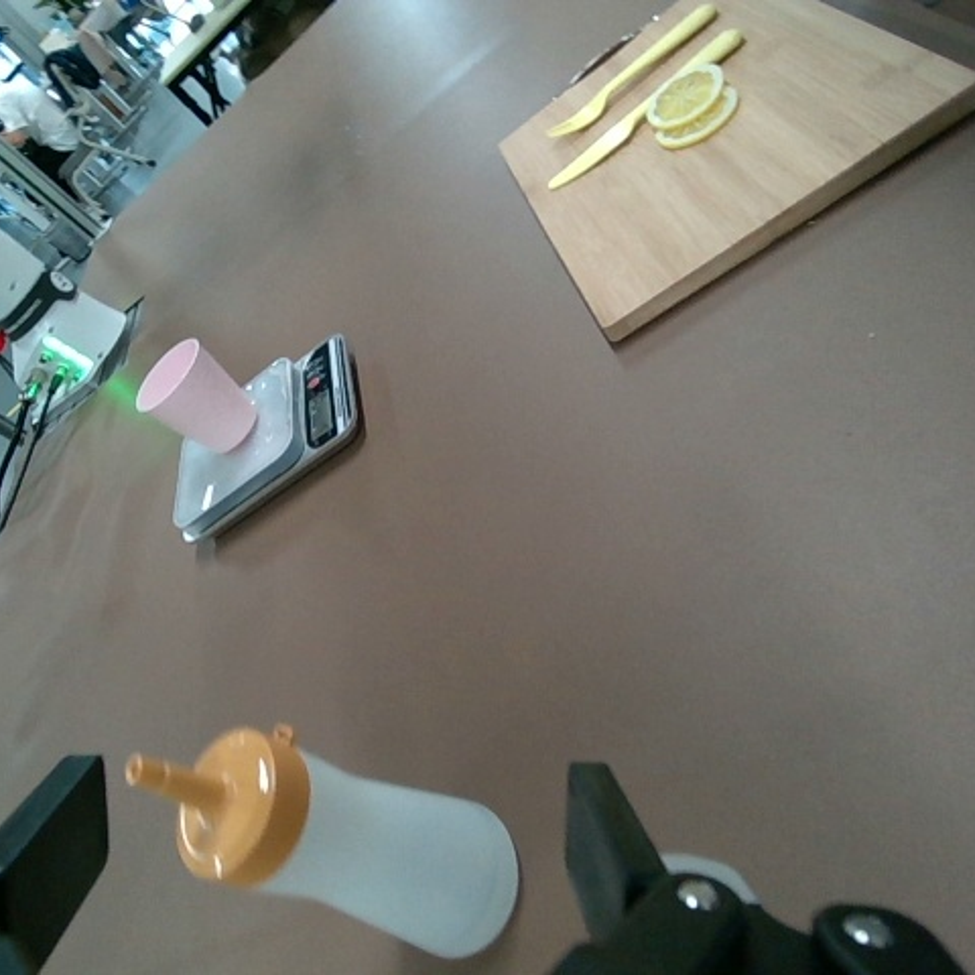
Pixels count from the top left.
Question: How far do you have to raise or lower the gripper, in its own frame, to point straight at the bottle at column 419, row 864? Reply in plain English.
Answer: In the gripper's frame, the bottle's up/down displacement from the approach line is 4.5 inches down.

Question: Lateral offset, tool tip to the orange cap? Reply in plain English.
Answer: I need to move sideways to line up with the orange cap, and the move is 1.6 inches left.

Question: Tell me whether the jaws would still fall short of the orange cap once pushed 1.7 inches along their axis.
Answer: yes

